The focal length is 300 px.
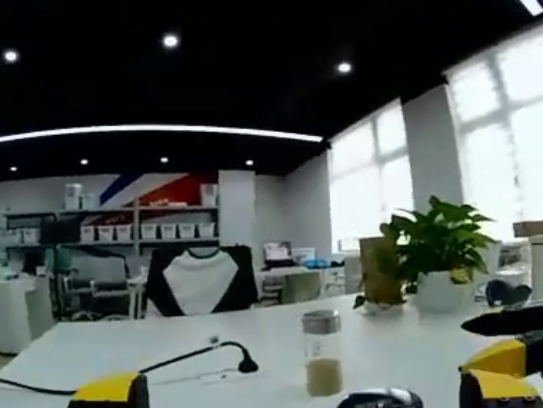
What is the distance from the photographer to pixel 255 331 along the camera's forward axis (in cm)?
76.7

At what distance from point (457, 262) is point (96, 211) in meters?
5.240

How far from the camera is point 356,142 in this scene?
12.830 ft

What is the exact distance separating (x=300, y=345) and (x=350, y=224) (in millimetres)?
3529

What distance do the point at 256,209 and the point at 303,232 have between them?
96.9cm

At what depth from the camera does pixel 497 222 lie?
1.948m

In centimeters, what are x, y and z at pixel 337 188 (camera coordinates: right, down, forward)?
(96.4, -23.9, 432.0)

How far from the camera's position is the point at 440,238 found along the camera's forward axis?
2.596 ft

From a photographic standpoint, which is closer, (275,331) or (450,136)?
(275,331)

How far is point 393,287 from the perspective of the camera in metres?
0.988

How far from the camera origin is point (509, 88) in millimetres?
1800

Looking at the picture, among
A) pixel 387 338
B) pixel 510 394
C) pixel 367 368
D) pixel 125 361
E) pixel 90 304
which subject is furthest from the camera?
pixel 90 304

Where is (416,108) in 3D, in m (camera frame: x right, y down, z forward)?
(1.494, -1.066, 2.818)

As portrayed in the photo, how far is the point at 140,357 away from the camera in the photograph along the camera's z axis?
0.548 metres

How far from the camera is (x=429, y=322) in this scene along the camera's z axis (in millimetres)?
677

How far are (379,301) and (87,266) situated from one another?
185.84 inches

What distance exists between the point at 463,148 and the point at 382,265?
6.750 ft

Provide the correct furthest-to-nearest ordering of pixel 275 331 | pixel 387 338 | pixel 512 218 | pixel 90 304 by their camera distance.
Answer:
pixel 90 304
pixel 512 218
pixel 275 331
pixel 387 338

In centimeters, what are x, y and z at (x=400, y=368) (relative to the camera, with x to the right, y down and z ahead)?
(21.8, 27.8, 42.2)

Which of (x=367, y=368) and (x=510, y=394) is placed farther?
(x=367, y=368)

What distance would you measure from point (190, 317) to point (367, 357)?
0.693 metres

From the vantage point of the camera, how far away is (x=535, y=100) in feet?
5.188
